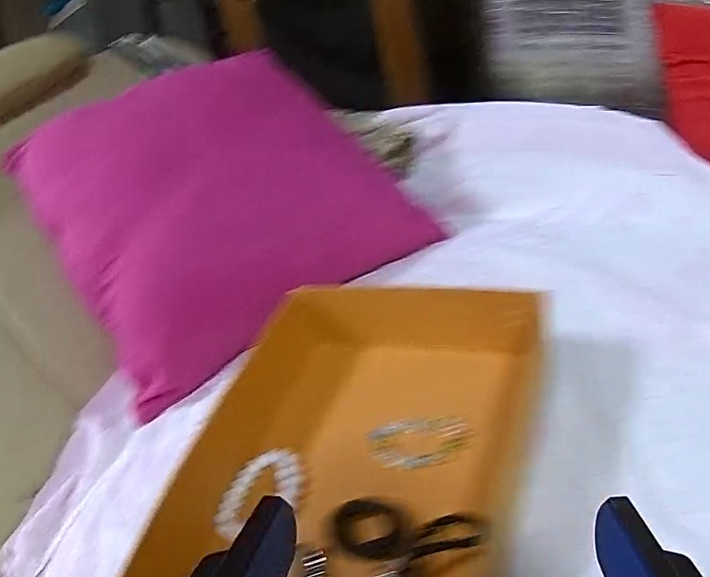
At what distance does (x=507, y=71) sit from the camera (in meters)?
1.041

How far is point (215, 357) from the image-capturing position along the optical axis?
1.483 ft

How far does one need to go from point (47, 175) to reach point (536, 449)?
515 mm

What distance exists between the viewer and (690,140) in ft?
2.358

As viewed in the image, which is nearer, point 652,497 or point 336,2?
point 652,497

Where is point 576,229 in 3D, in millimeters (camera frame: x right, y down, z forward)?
(250, -74, 540)

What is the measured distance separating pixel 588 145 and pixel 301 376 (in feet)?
1.618

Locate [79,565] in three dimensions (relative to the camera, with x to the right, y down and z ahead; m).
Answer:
(-0.243, 0.213, 0.330)

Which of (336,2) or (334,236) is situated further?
(336,2)

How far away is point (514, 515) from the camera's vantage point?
0.832 feet

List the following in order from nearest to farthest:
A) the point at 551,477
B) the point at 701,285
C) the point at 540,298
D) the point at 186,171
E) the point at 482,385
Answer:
the point at 551,477, the point at 540,298, the point at 482,385, the point at 701,285, the point at 186,171

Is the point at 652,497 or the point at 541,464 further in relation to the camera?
the point at 541,464

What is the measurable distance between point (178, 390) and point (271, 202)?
0.197 m

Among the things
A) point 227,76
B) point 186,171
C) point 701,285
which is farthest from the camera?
point 227,76

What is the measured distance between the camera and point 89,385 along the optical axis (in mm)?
465

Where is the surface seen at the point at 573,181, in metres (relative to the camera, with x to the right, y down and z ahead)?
(0.274, -0.146, 0.598)

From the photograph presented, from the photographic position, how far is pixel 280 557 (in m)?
0.100

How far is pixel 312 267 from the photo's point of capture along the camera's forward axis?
494mm

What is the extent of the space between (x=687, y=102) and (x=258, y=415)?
87.4cm

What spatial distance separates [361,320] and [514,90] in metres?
0.895

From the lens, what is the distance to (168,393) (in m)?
0.440

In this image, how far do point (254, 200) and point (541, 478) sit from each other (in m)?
0.356

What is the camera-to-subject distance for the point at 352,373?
39.0cm
